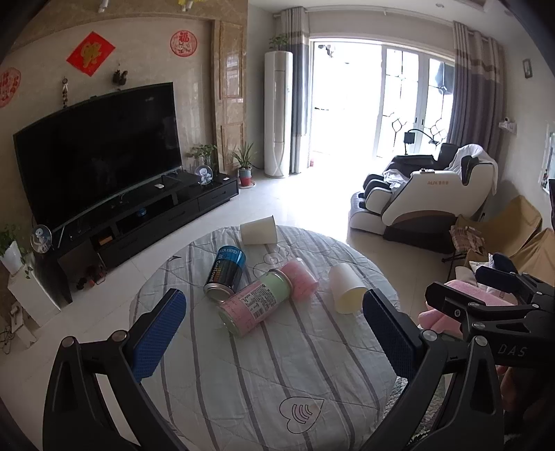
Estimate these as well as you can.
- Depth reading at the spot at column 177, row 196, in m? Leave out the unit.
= 1.80
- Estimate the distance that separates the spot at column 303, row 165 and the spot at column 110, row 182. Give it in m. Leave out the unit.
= 2.57
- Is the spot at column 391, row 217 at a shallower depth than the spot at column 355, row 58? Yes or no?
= yes
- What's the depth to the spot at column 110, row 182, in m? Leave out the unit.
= 1.32
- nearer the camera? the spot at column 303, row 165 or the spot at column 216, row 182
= spot at column 216, row 182
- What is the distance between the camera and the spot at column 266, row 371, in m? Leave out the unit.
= 0.29
